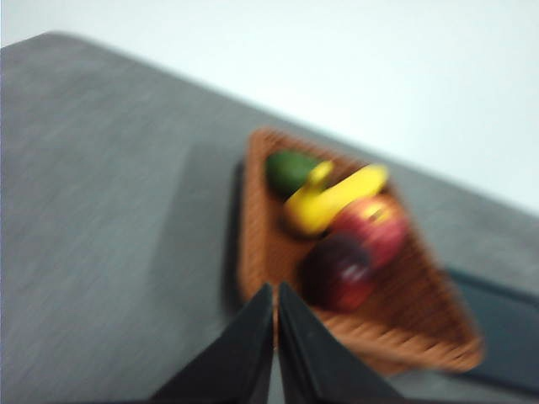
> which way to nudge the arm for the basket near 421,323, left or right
Should be right.
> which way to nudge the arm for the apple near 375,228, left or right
Should be right.
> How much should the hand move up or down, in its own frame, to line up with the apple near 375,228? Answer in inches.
In the end effector's frame, the vertical correction needed to align with the apple near 375,228 is 3.0 inches down.
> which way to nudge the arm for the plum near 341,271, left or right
Should be right.
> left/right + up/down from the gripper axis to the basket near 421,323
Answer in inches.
In the gripper frame, pointing the fingers straight at the basket near 421,323 calls for a shift of 4.9 inches right and 5.6 inches down.
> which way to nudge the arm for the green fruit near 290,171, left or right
Should be right.
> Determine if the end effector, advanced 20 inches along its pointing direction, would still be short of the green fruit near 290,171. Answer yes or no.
No.
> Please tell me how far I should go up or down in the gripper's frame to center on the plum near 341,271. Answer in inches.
The up/down offset of the plum near 341,271 from the tool axis, in the tool frame, is 3.3 inches down.
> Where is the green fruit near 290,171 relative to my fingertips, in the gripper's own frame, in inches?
It's 0.6 inches right, 1.9 inches down and 12.3 inches forward in the gripper's frame.
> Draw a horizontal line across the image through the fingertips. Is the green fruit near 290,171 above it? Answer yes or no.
Yes.
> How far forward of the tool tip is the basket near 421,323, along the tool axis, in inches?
6.6 inches or so.
